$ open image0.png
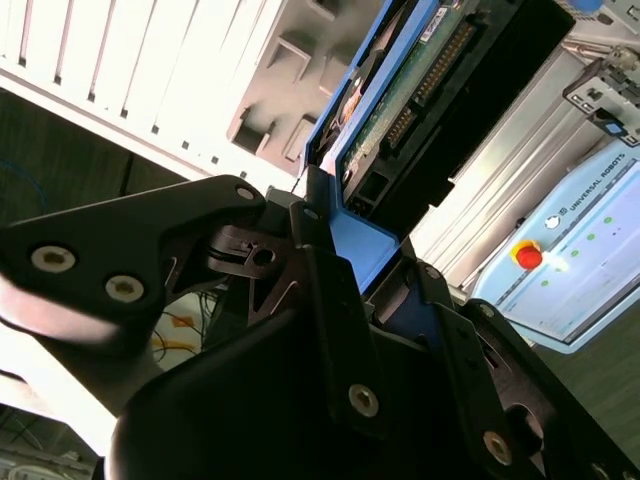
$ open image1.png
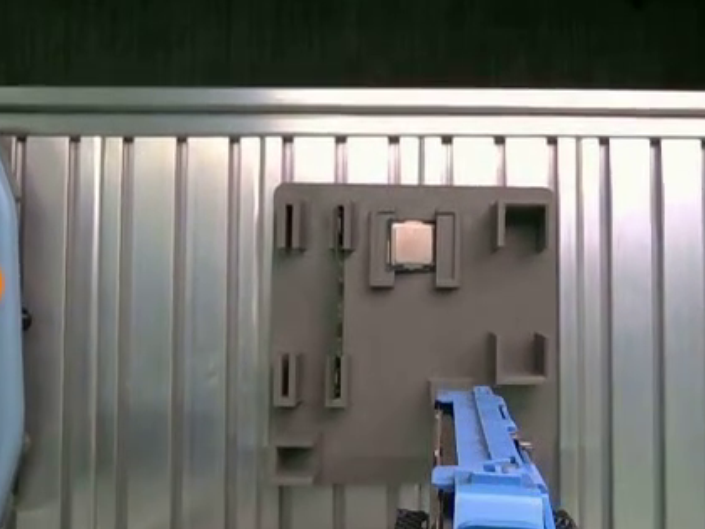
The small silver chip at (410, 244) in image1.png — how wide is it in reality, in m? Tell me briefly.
Roughly 0.03 m.
